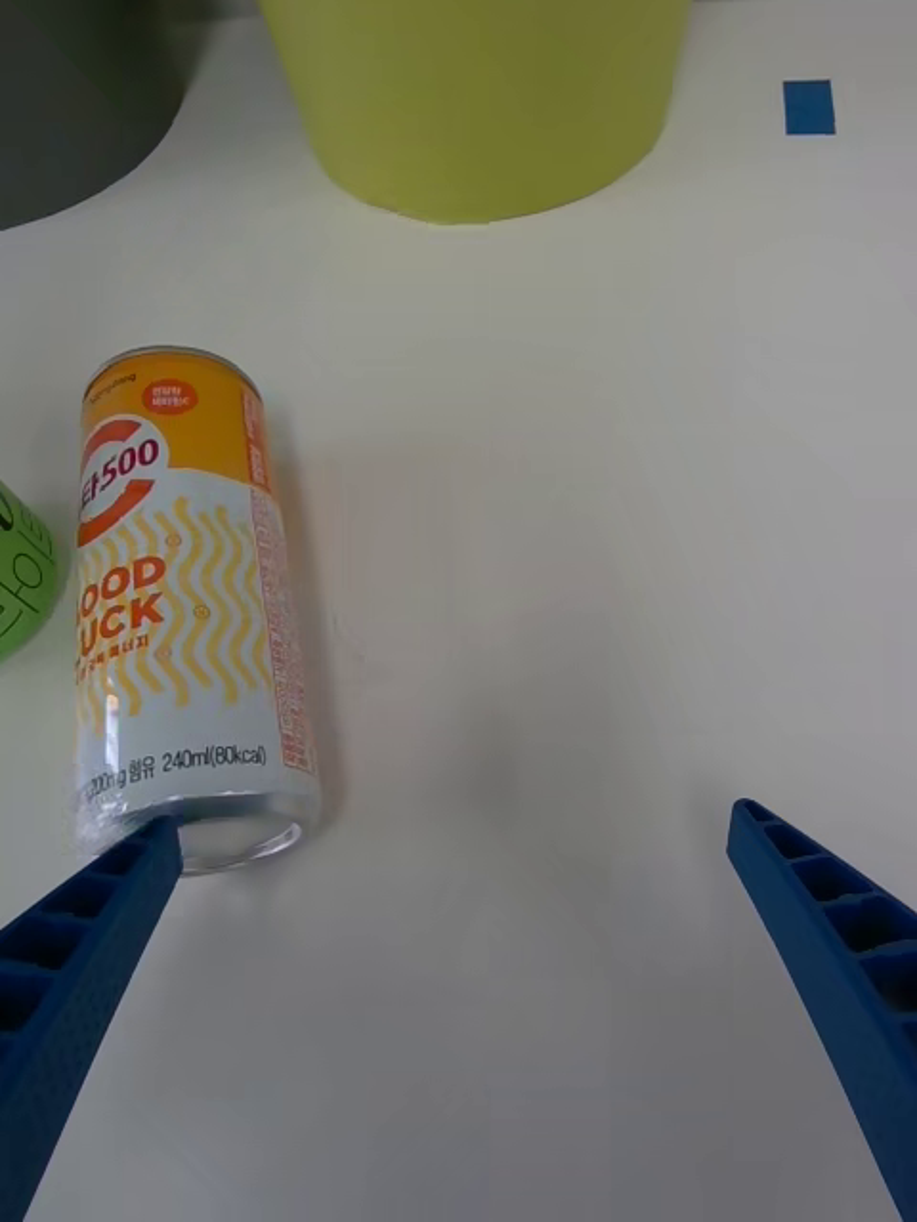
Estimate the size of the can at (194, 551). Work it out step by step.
Real span ≈ 13.8 cm
Endpoints: (192, 349), (199, 870)
Apparent span = √((199 - 192)² + (870 - 349)²) = 521 px
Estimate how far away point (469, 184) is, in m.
0.28
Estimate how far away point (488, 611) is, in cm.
21.7
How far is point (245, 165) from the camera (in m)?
0.33
